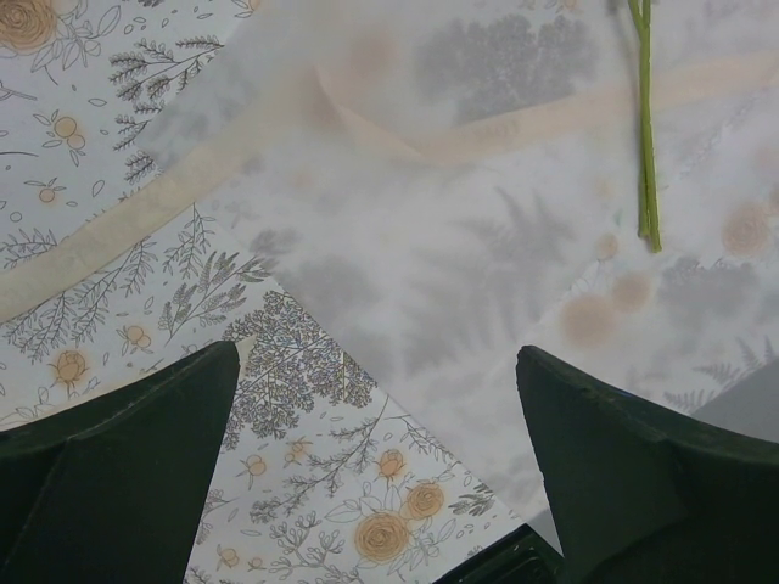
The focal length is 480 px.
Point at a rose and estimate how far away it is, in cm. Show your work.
Pixel: (382, 532)
Edge pixels: (362, 555), (399, 518)
Span in the image = √((399 - 362)² + (555 - 518)²) = 52 px
Real span ≈ 3.8 cm
Depth = focal length × real span / span in the image = 480 × 3.8 / 52 = 35.1 cm
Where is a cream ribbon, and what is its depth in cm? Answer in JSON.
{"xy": [52, 273], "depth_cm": 29.1}
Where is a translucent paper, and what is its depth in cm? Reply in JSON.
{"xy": [440, 179], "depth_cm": 32.0}
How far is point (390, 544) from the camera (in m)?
0.35
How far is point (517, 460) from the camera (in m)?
0.35
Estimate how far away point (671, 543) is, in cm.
7.2
